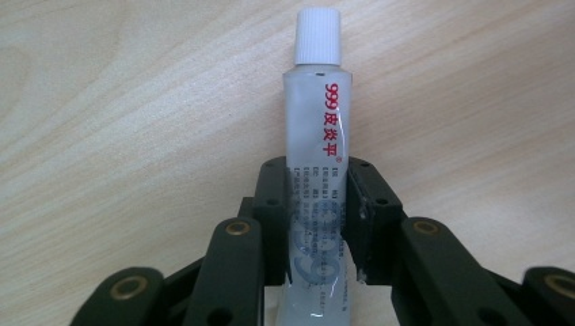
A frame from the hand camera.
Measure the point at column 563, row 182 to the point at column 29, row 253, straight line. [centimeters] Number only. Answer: 21.9
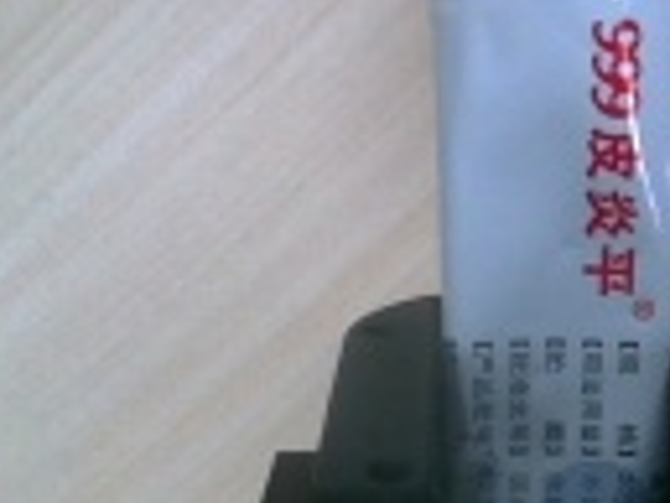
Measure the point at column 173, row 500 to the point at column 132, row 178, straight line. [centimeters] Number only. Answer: 7.1
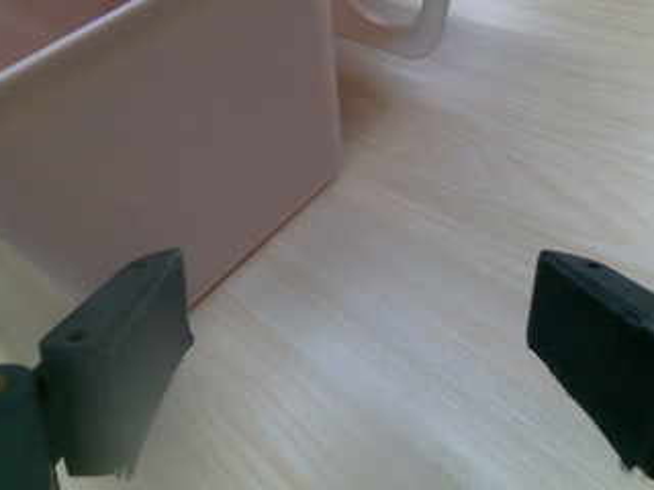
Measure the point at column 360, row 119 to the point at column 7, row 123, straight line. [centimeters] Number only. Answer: 20.2
